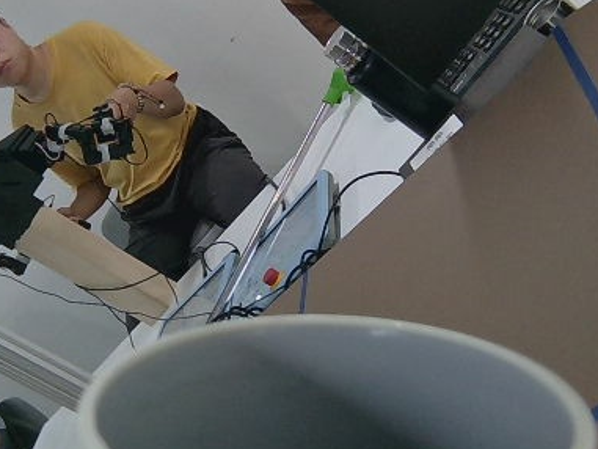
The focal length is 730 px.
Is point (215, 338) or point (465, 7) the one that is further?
point (465, 7)

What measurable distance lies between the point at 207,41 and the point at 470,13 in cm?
210.7

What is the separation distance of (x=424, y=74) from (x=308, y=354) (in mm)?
700

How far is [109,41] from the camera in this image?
2.085 metres

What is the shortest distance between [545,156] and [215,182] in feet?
4.628

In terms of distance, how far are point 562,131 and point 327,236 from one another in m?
0.565

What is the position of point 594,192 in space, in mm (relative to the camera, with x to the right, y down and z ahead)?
(215, -24, 543)

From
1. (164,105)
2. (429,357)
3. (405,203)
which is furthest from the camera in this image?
(164,105)

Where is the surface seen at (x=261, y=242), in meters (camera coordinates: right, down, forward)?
(-0.072, 0.034, 1.379)

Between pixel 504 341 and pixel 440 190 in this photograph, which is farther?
pixel 440 190

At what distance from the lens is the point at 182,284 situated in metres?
1.823

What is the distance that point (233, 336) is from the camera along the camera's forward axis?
5.99 inches

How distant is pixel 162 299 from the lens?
1820mm

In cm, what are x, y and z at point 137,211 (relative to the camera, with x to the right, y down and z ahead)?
(-48.3, -4.0, 214.3)

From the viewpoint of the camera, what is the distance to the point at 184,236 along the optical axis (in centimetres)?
214.9

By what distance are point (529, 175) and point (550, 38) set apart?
0.554 feet

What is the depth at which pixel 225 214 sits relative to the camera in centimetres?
195.1

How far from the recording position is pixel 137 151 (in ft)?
6.846

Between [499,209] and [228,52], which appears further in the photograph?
[228,52]

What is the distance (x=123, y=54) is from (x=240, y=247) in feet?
2.779

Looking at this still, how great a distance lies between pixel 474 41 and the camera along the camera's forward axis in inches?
42.35

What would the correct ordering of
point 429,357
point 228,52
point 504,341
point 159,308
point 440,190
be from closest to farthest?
point 429,357, point 504,341, point 440,190, point 159,308, point 228,52

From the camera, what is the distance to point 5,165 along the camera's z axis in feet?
5.217
